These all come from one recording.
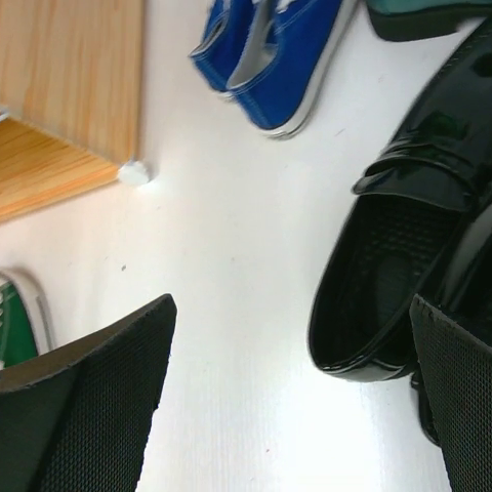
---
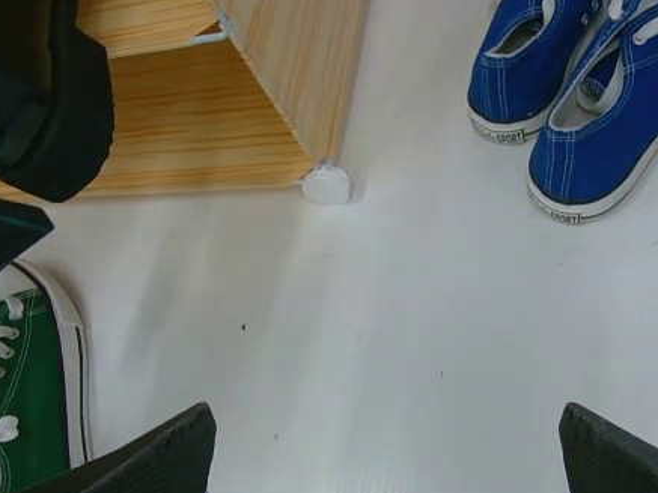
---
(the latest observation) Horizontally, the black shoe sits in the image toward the left.
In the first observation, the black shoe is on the right.
